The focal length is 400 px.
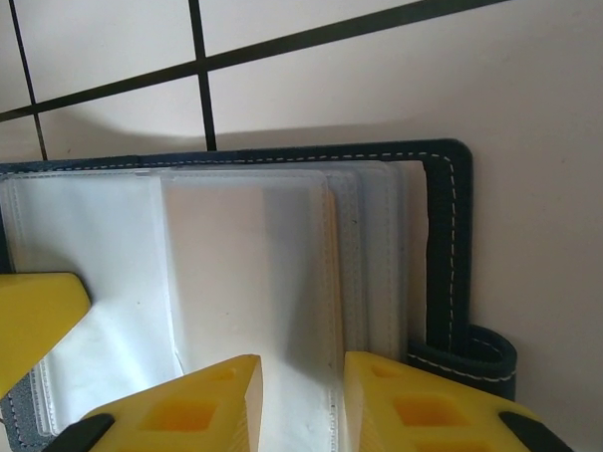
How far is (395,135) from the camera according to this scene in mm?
89

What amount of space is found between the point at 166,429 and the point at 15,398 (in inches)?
5.08

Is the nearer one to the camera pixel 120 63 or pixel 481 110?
pixel 481 110

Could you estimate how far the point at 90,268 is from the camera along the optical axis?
0.135 m

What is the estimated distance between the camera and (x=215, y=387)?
0.236ft

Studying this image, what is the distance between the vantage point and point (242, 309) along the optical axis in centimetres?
10.4

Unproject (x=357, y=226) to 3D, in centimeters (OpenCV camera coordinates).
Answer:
(1.2, 0.0, 8.6)

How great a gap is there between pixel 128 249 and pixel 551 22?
0.123 m

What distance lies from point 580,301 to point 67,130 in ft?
0.580

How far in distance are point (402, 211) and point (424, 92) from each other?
0.026m

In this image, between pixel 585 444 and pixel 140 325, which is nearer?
pixel 585 444

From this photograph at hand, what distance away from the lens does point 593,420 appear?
0.265 ft

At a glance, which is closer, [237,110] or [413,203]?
[413,203]

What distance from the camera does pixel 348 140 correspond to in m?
0.095

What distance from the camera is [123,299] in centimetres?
13.1

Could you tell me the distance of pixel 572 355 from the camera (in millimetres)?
80

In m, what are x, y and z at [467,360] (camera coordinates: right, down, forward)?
(0.035, 0.029, 0.083)

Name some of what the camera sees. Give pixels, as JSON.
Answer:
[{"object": "clear sleeve", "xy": [246, 274]}]
